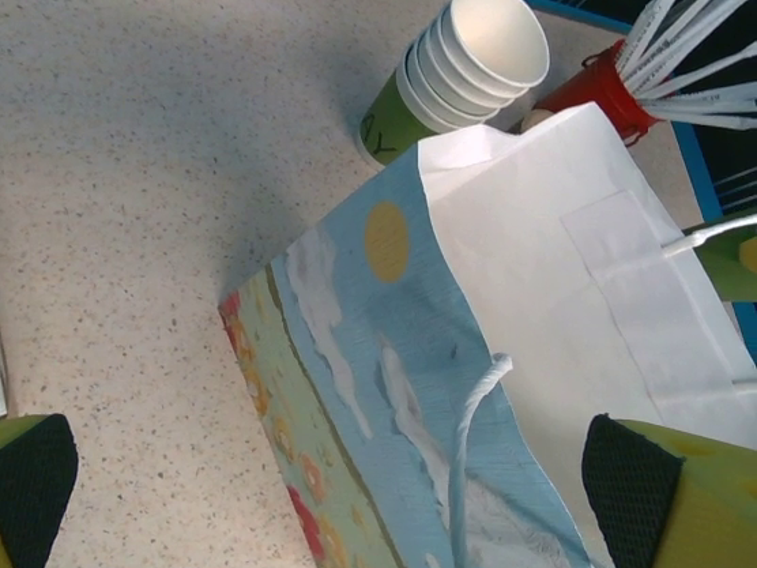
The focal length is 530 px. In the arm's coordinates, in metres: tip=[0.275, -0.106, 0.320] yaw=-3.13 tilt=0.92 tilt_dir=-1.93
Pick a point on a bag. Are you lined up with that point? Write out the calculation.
Bag: pixel (358, 417)
Going straight down, the gripper lands at: (134, 448)
Error right in the image ≈ 0.084 m
Error up in the image ≈ 0.014 m
Image right, in the arm's axes = (cos(yaw), sin(yaw)) = (cos(-3.13), sin(-3.13)) = (-1.000, -0.012)
Image up, in the arm's axes = (-sin(yaw), cos(yaw)) = (0.012, -1.000)
Move = error right * image right + error up * image up = 0.084 * (-1.000, -0.012) + 0.014 * (0.012, -1.000) = (-0.084, -0.015) m
New position = tip + move = (0.275, -0.106) + (-0.084, -0.015) = (0.191, -0.121) m
Distance to move = sqrt((-0.084)^2 + (-0.015)^2) = 0.085 m
Lined up (within 0.02 m)? 0.085 >= 0.02, so no
